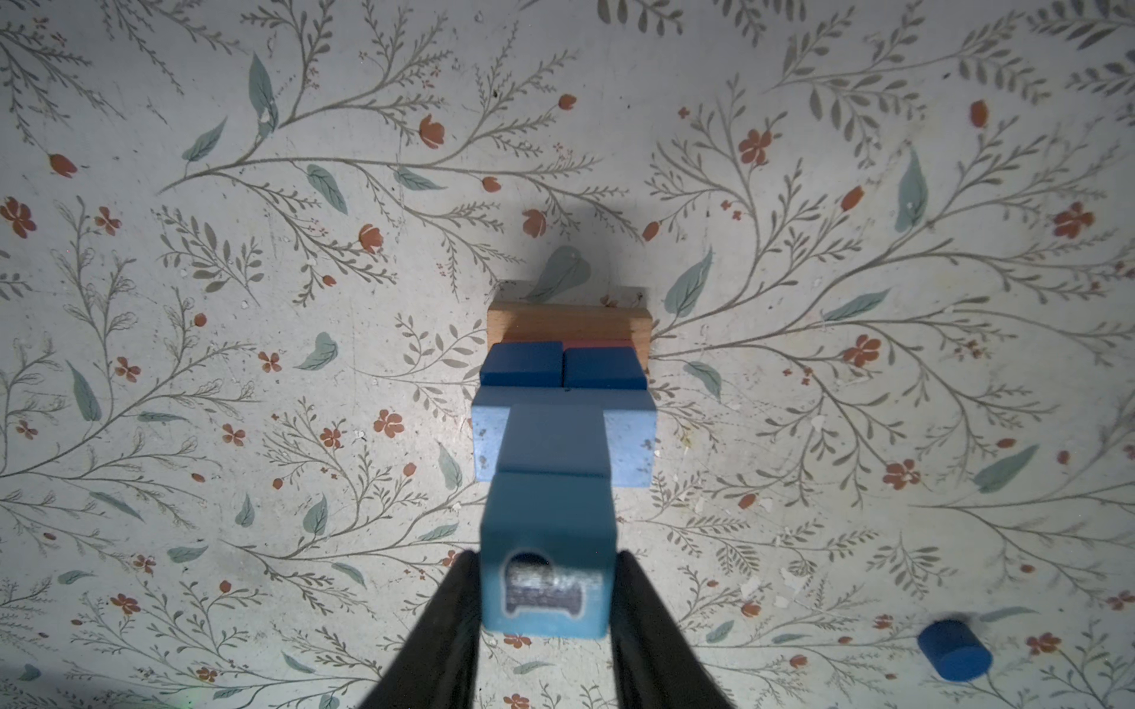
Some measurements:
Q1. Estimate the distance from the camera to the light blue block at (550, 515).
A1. 8.6 cm.

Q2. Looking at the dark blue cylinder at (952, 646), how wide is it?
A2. 2.9 cm.

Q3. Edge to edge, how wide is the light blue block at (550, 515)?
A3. 2.8 cm.

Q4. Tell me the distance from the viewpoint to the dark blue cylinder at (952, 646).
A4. 23.6 cm.

